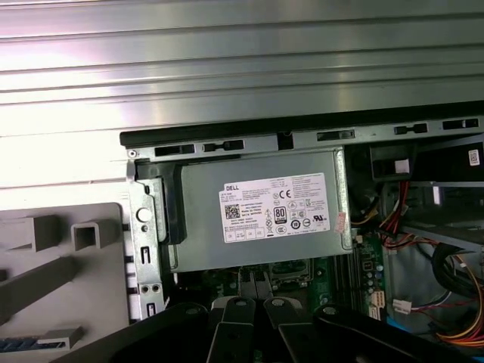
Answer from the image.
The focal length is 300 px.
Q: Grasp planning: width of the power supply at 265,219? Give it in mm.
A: 77
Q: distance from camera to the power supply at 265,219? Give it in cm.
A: 22
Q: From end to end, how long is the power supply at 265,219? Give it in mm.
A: 115
